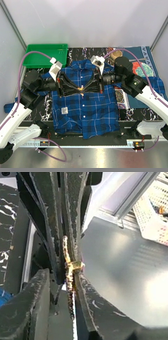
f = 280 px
**Of the two, pixel (104,227) and the brooch near (69,264), which one is farther back?**
From the camera's viewpoint, the farther of pixel (104,227) and the brooch near (69,264) is pixel (104,227).

**Depth estimate for pixel (5,264), please.**
Pixel (5,264) appears at a camera distance of 61.8 centimetres.

**What is the distance between the camera and pixel (14,326)?**
Relative to the camera, pixel (14,326) sits at a depth of 7.3 centimetres.

